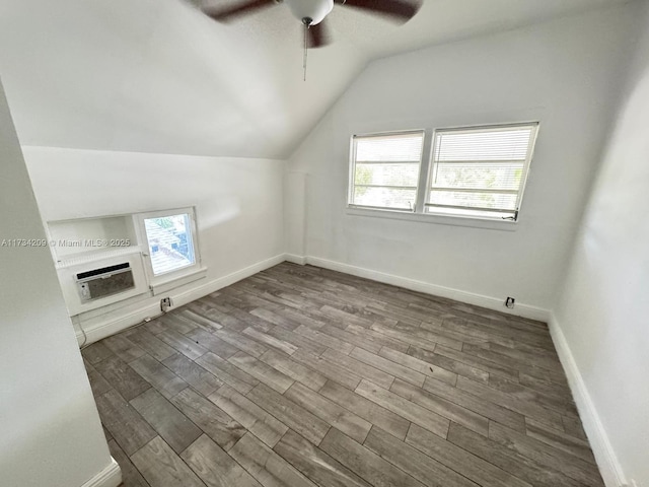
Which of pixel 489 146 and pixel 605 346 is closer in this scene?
pixel 605 346

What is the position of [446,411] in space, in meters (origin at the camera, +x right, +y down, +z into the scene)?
(0.77, 1.06, 1.57)

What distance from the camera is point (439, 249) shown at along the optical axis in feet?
9.49

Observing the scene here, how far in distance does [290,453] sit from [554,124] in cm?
319

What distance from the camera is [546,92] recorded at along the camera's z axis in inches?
84.8

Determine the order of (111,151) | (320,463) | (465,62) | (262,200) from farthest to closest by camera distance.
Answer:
(262,200) > (465,62) > (111,151) > (320,463)

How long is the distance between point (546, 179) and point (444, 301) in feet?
5.07

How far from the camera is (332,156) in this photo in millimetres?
3373

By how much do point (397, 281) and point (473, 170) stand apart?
154 centimetres

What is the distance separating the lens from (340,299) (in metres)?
2.90

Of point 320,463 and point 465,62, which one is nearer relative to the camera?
point 320,463

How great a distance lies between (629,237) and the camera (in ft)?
4.85

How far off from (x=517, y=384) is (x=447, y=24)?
2923 mm

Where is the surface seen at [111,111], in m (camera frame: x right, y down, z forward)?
(-1.47, -0.91, 1.71)

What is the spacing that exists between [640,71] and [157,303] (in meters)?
4.30

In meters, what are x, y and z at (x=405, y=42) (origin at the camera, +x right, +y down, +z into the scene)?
(0.79, -1.97, 2.43)

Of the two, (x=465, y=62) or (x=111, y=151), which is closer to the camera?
(x=111, y=151)

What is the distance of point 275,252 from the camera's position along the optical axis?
156 inches

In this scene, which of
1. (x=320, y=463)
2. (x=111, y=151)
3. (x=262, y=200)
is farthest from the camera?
(x=262, y=200)

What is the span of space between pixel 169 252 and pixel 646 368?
3482 millimetres

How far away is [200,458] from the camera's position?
4.22 feet

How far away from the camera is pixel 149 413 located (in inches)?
59.6

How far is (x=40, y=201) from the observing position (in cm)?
171
